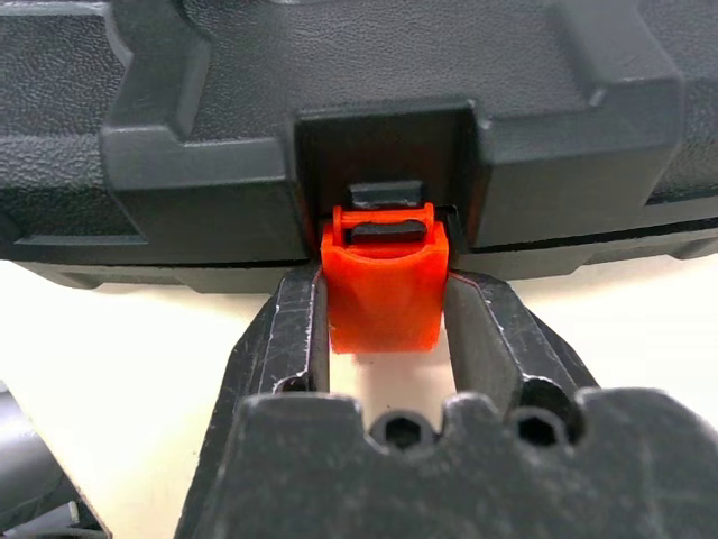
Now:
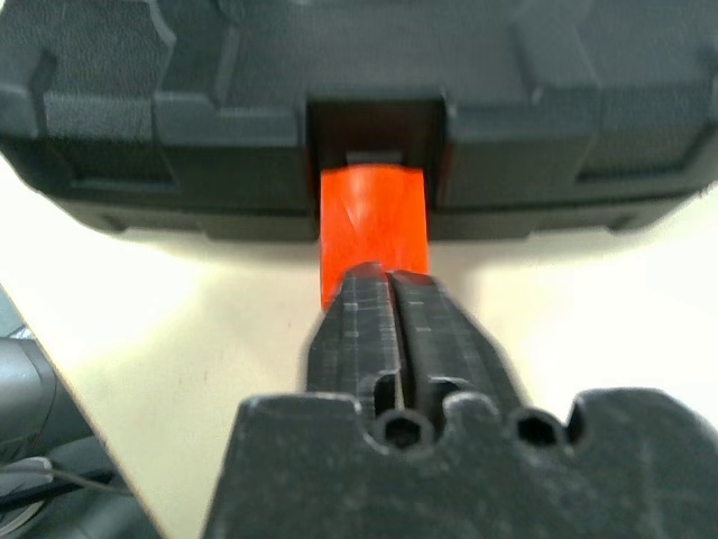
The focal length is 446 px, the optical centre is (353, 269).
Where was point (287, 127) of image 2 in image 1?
[272, 158]
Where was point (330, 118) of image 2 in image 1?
[326, 143]
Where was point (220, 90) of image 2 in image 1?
[185, 116]
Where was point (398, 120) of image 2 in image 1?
[415, 140]
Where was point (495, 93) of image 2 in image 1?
[540, 97]
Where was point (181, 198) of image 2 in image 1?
[150, 251]
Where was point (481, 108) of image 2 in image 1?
[524, 117]
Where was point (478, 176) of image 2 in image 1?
[521, 205]
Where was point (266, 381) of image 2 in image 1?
hidden
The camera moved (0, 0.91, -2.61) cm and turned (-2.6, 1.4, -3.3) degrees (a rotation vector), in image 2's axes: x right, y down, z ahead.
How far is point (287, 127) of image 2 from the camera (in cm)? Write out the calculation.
Same point in image 1: (272, 158)
Lens distortion: small
With the camera's turn undone = (272, 158) rotated by (2.6, -1.4, 3.3) degrees = (267, 131)
Shift in x = 267 - 287 = -20 px
Pixels from centre = 267 - 353 = -86 px
Depth = (focal length × move right - pixels from centre × move ahead) / shift = (446 × 0 - (-86) × (-2.61)) / (-20) = (0 - 224.46) / (-20) = -224.46 / (-20) = 11.2 cm
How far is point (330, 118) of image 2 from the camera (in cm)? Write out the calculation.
Same point in image 1: (326, 143)
Lens distortion: small
With the camera's turn undone = (326, 143) rotated by (2.6, -1.4, 3.3) degrees = (323, 119)
Shift in x = 323 - 330 = -7 px, too small to triangulate
Estimated depth ≈ 11.1 cm
